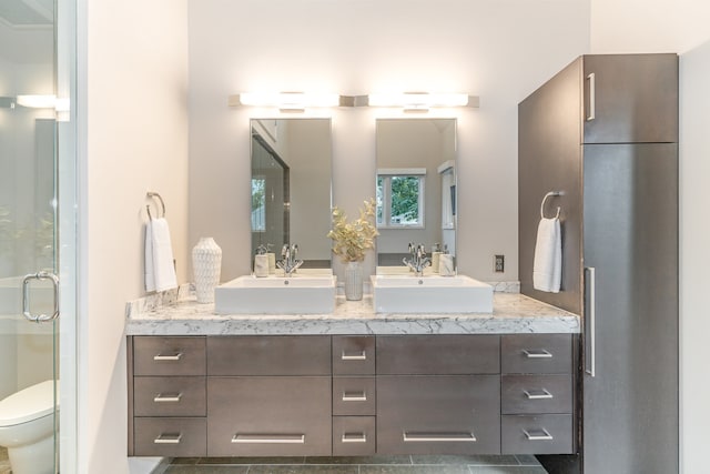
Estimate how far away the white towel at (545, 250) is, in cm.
199.9
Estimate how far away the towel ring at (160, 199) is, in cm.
207.8
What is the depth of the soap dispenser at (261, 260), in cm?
251.0
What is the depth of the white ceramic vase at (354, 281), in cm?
234.2
